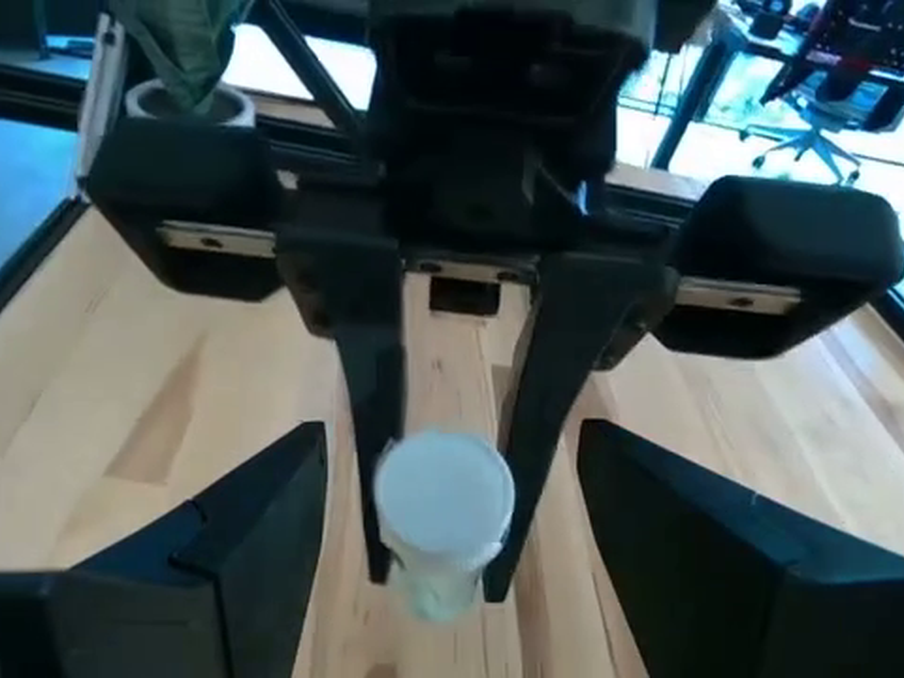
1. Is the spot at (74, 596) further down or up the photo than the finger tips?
down
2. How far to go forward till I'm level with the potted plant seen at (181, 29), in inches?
approx. 13.9 in
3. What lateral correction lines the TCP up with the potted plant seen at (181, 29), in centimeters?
left 16.1 cm
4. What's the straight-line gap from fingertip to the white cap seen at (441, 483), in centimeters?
approx. 0.8 cm
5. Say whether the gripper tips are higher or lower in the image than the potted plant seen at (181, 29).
lower
